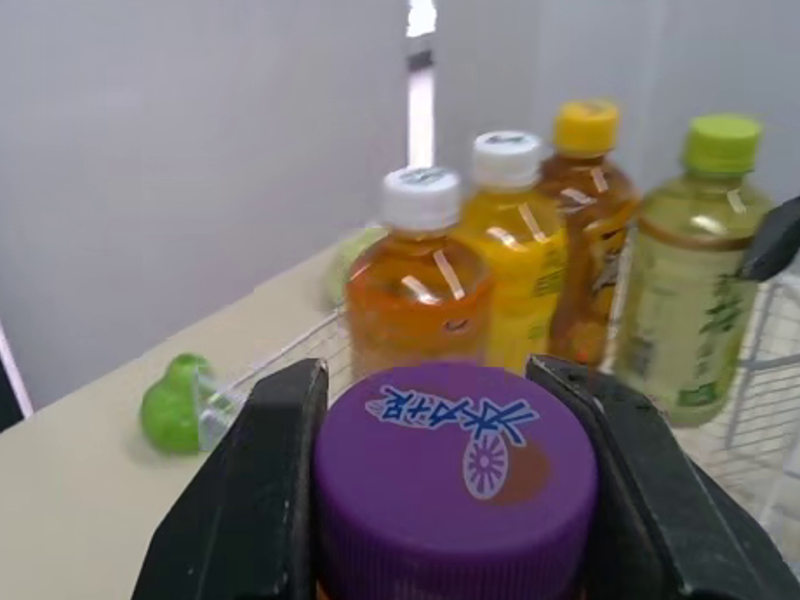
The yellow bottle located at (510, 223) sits two hundred ninety-seven millimetres from the camera.
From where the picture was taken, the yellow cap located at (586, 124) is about three hundred fifteen millimetres away.
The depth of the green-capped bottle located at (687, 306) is three hundred thirteen millimetres.
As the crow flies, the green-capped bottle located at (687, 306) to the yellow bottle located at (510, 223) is ninety-three millimetres.
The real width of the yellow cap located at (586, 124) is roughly twenty-nine millimetres.
